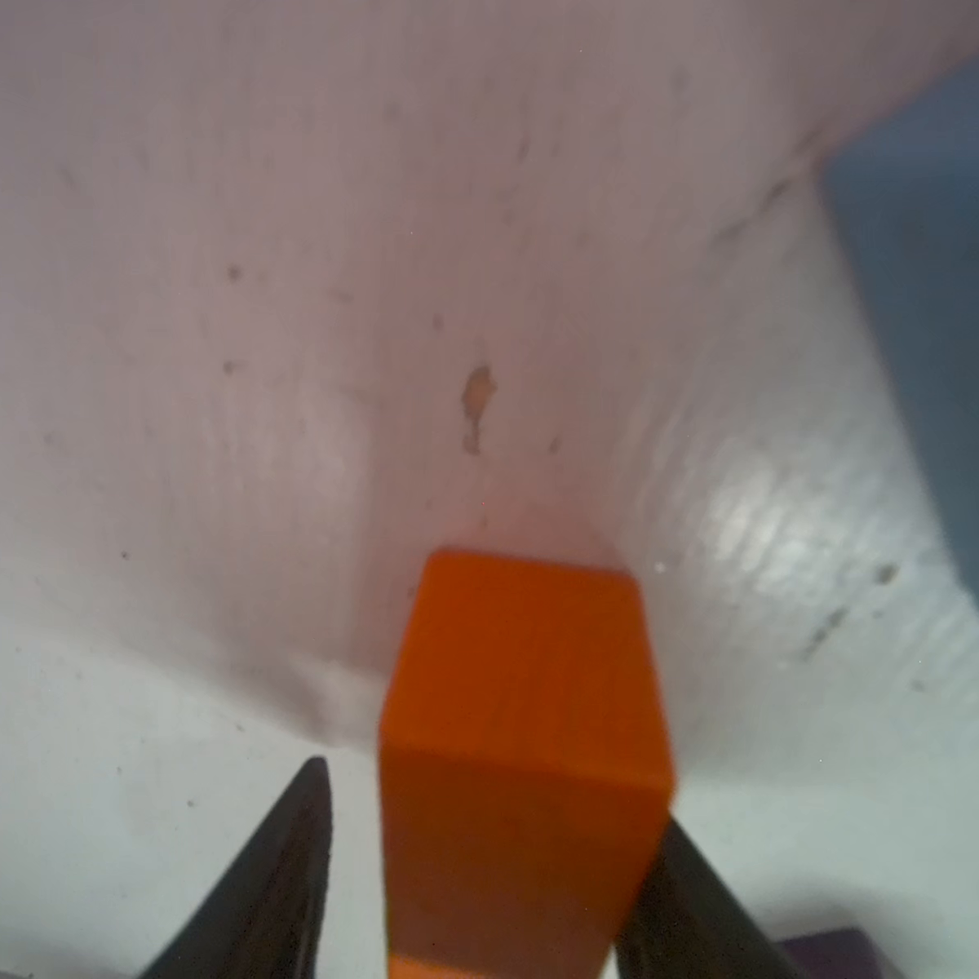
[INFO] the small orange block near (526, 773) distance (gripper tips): 4.7 centimetres
